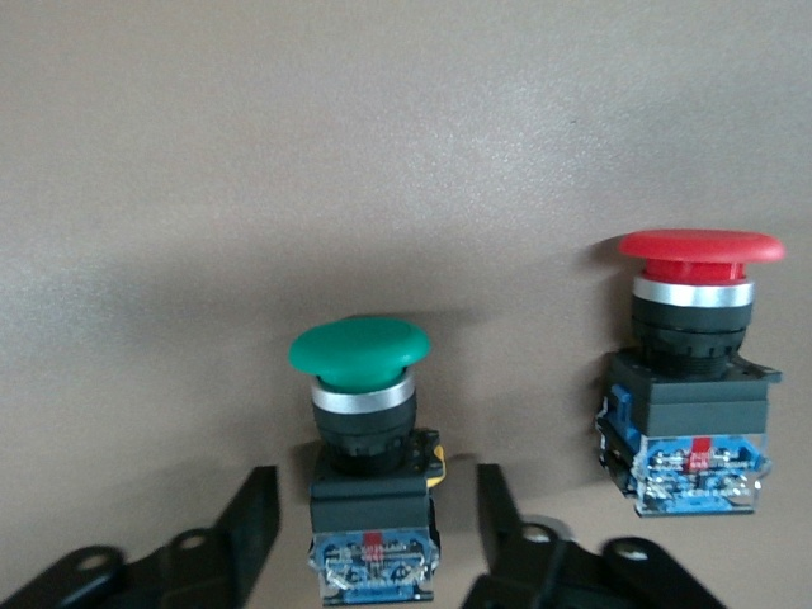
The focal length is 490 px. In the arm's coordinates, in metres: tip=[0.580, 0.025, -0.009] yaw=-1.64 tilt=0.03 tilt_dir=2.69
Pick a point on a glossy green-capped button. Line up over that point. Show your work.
Glossy green-capped button: at (366, 444)
Going straight down, the gripper lands at: (376, 485)
Gap right in the image ≈ 0.000 m
Gap up in the image ≈ 0.026 m
Image right, in the arm's axes = (cos(yaw), sin(yaw)) = (cos(-1.64), sin(-1.64)) = (-0.069, -0.998)
Image up, in the arm's axes = (-sin(yaw), cos(yaw)) = (0.998, -0.069)
Move = gap right × image right + gap up × image up = 0.000 × (-0.069, -0.998) + 0.026 × (0.998, -0.069) = (0.026, -0.002) m
New position = tip + move = (0.580, 0.025) + (0.026, -0.002) = (0.606, 0.023) m
Distance to move = √(0.026² + (-0.002)²) = 0.026 m
Lined up already (within 0.02 m)? 0.026 ≥ 0.02, so no
